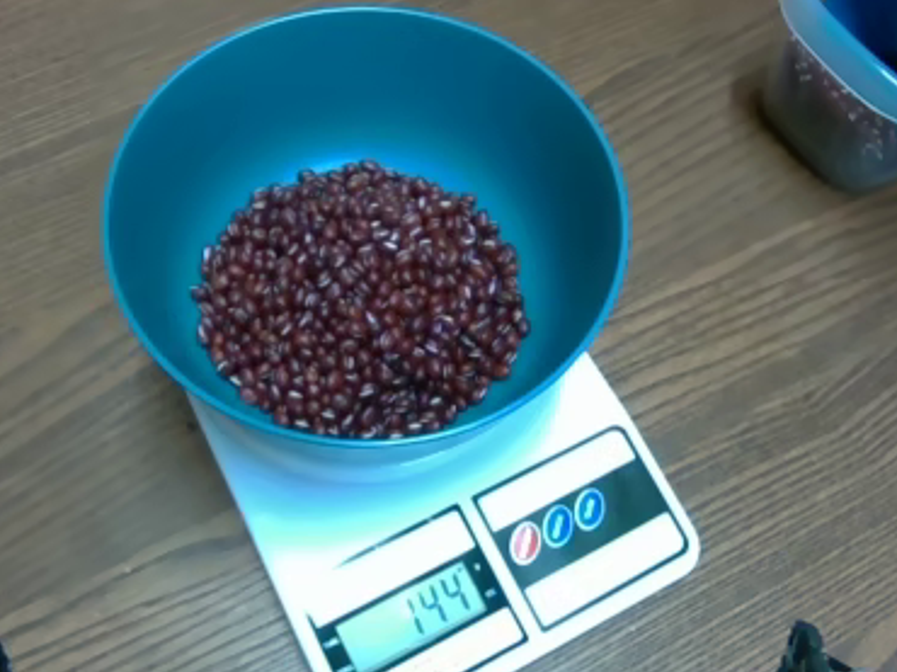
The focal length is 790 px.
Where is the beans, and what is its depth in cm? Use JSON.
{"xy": [362, 297], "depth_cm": 28.5}
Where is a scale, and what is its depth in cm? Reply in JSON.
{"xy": [597, 539], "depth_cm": 29.7}
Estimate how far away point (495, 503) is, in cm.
29.7
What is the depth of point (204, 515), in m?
0.311
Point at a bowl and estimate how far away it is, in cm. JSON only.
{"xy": [362, 115], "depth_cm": 31.1}
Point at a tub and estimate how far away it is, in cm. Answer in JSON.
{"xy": [840, 127], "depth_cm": 35.4}
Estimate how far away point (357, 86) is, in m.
0.302
